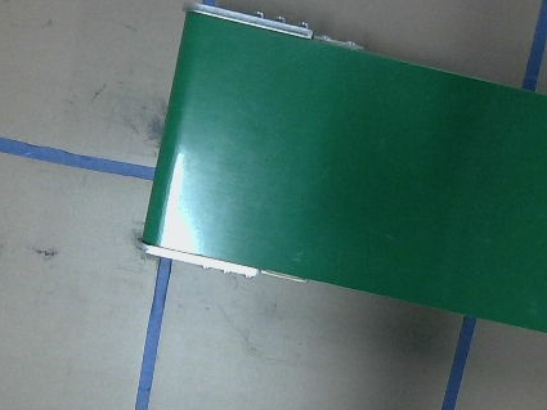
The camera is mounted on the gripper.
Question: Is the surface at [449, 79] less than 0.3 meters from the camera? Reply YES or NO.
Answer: NO

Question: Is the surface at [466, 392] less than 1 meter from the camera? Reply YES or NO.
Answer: YES

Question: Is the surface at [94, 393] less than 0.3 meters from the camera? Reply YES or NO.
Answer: NO

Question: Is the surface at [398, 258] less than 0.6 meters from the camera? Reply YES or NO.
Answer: YES

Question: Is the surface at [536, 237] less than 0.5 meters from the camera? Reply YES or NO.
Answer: YES

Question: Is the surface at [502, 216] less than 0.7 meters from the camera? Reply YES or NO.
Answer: YES

